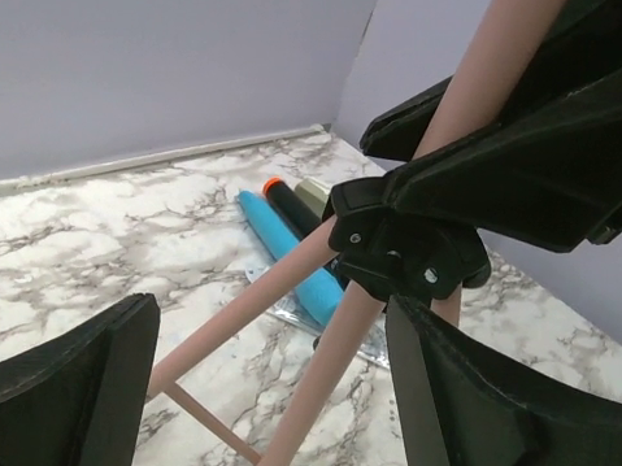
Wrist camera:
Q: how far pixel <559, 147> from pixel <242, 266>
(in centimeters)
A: approximately 44.6 cm
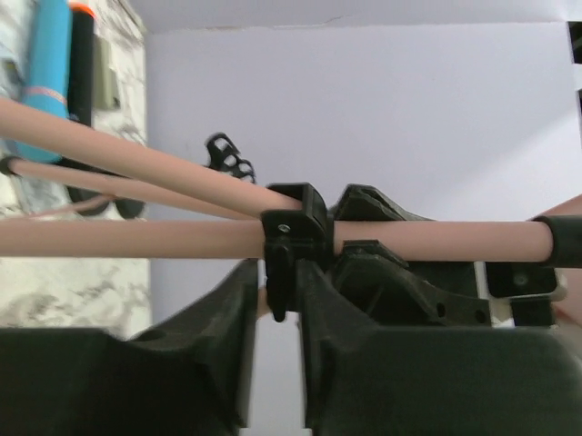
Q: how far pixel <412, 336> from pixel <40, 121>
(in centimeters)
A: approximately 13.7 cm
